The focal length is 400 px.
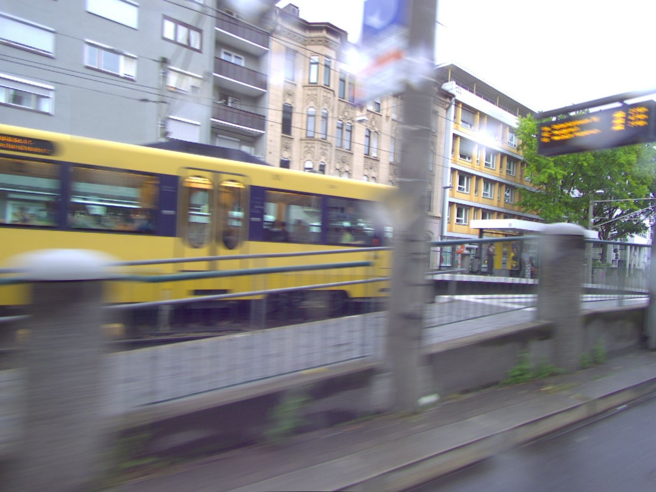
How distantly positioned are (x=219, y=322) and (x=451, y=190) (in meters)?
37.3

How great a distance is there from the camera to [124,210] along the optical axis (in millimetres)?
7699

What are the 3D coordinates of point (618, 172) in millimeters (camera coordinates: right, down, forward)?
(30192, -7331, 43458)

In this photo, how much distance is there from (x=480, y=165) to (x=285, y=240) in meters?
41.3

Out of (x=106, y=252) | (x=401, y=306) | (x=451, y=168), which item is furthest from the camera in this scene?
(x=451, y=168)

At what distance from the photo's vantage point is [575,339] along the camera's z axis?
4.72 meters

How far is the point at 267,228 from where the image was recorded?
9255 mm

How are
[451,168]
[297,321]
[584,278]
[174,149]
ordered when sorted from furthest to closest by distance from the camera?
[451,168], [297,321], [174,149], [584,278]

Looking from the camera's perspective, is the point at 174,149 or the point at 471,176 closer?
the point at 174,149

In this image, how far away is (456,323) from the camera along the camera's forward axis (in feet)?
15.7

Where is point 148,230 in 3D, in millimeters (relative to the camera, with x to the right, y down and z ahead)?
(-3588, -296, 7898)

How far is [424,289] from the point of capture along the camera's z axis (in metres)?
3.39

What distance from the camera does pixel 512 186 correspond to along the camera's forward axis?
51.8 metres

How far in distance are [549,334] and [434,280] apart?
6.29ft

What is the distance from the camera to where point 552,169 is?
41.7 metres

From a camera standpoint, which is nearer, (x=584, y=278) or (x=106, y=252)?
(x=584, y=278)

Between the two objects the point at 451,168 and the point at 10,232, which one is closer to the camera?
the point at 10,232

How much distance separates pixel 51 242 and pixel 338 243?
619cm

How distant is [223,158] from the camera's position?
9108 millimetres

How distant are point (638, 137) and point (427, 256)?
14.2 feet

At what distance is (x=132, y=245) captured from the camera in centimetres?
772

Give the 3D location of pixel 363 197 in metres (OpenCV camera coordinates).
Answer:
(0.93, -1.23, 10.79)

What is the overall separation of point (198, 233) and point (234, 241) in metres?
2.46
